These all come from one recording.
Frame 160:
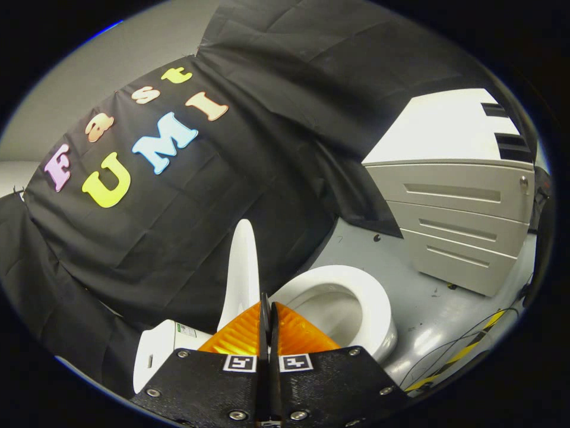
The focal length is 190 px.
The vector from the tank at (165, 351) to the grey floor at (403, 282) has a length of 81.7 centimetres.
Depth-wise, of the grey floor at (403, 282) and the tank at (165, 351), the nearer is the tank.
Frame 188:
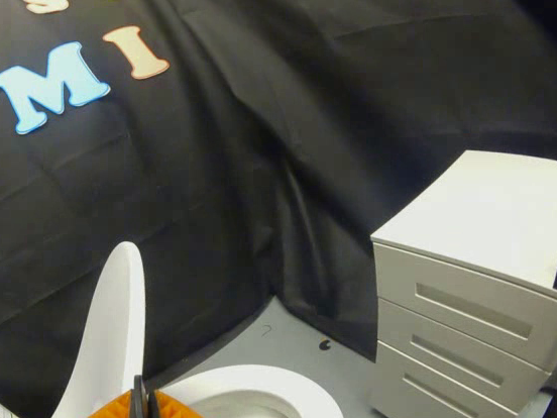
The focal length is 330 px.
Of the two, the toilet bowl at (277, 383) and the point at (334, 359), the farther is the point at (334, 359).
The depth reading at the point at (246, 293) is 130.2 centimetres.
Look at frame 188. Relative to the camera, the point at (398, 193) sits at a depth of 105.8 centimetres.
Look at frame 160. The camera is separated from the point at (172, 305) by 85.8 centimetres.
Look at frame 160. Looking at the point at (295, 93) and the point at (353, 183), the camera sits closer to the point at (295, 93).
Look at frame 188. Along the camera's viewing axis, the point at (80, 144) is 95.9 centimetres out.
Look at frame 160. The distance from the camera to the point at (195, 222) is 99.5 centimetres.
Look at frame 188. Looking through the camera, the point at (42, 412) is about 68.7 centimetres away.
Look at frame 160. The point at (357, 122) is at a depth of 84.7 centimetres.
